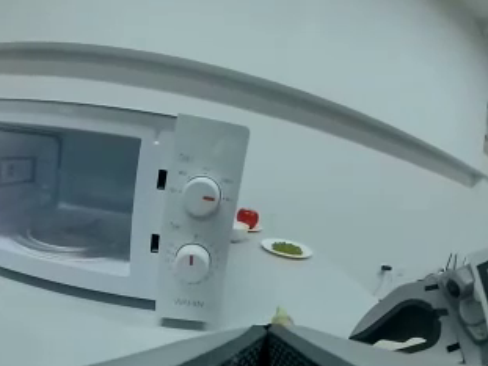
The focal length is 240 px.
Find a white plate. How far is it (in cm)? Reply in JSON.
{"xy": [265, 242], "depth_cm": 71.8}
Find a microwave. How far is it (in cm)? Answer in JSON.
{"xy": [57, 201], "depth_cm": 45.1}
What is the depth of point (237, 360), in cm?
7.7
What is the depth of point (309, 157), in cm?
149.5
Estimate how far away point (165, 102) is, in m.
1.20
